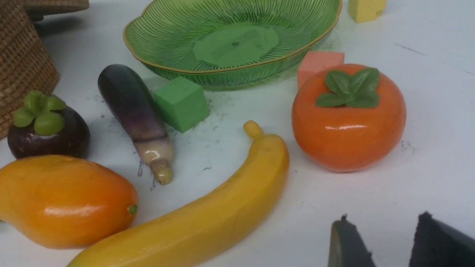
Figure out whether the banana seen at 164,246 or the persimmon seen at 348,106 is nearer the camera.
the banana
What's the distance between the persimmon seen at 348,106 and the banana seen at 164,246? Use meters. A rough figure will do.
0.15 meters
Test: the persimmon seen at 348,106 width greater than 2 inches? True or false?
true
